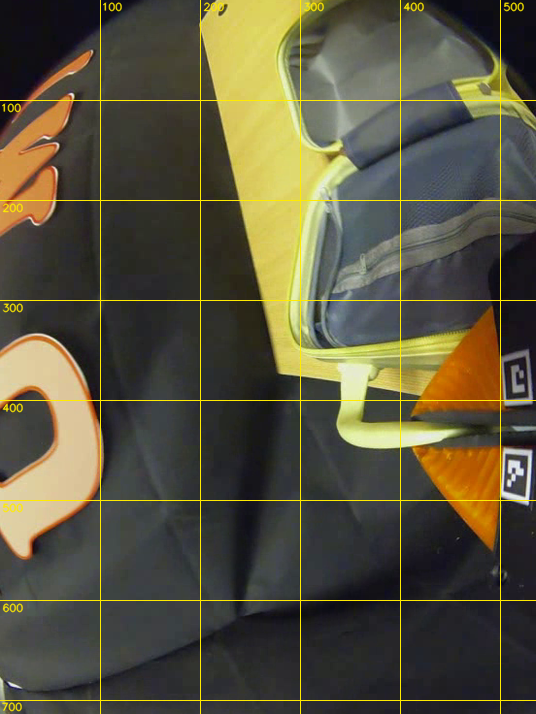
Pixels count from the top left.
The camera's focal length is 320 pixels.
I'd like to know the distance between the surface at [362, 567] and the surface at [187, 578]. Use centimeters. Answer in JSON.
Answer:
{"result_cm": 39.2}
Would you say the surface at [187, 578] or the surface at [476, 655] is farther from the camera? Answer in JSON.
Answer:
{"result": "surface at [187, 578]"}
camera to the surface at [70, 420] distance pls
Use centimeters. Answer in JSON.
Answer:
{"result_cm": 36.1}
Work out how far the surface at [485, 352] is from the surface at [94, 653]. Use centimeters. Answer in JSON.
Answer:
{"result_cm": 75.9}
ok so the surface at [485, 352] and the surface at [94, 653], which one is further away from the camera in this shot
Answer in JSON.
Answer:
{"result": "surface at [94, 653]"}
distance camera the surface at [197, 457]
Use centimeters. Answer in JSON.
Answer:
{"result_cm": 48.0}
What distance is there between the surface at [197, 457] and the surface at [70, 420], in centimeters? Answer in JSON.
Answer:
{"result_cm": 24.5}
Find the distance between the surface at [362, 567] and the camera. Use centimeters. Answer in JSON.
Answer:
{"result_cm": 48.5}
